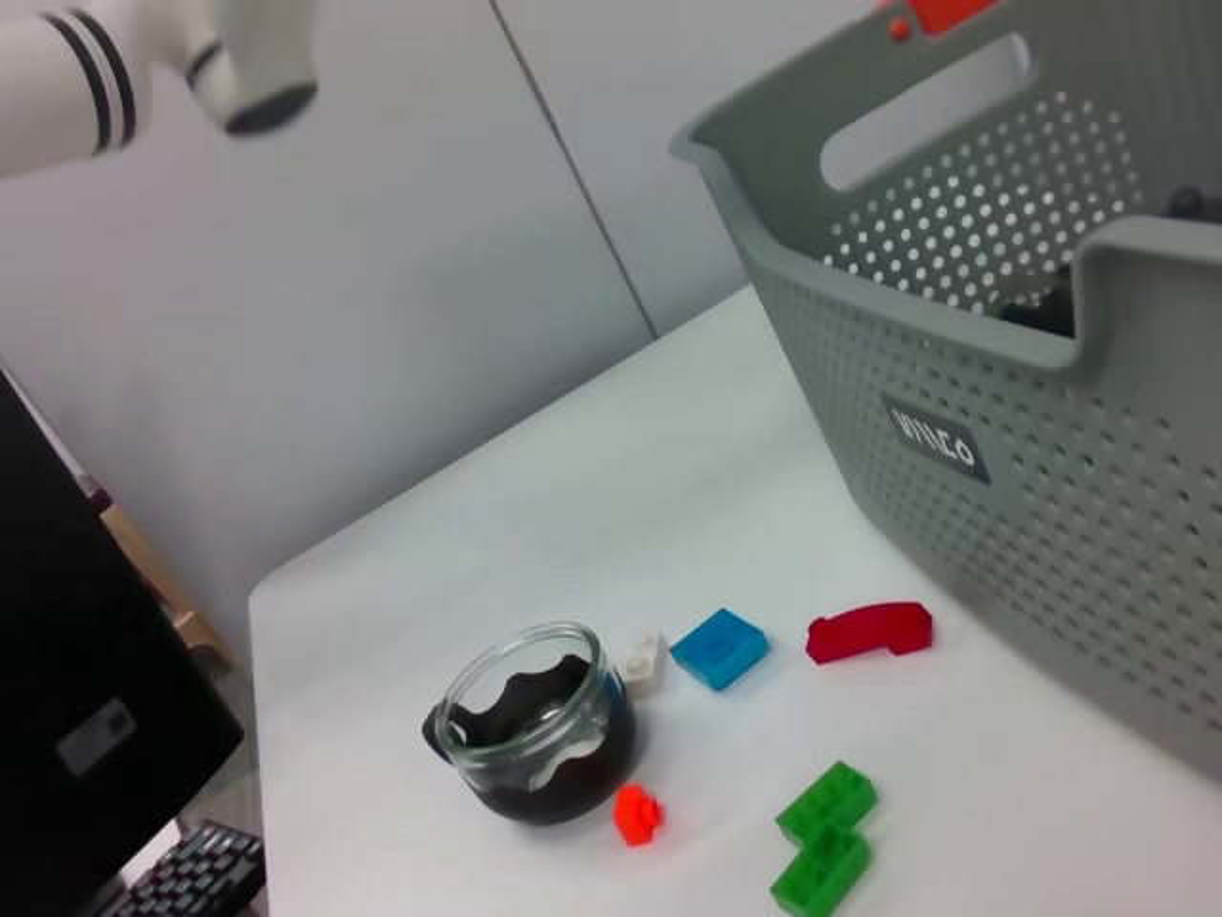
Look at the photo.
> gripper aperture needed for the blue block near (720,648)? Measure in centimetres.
I'd say 3.4 cm.
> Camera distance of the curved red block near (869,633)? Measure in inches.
Depth: 18.3 in.
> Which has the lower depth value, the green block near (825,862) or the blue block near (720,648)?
Going with the green block.
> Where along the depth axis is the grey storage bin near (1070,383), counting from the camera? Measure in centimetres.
28.4 cm from the camera.
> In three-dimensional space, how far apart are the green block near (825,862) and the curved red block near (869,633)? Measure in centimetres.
I'd say 10.8 cm.
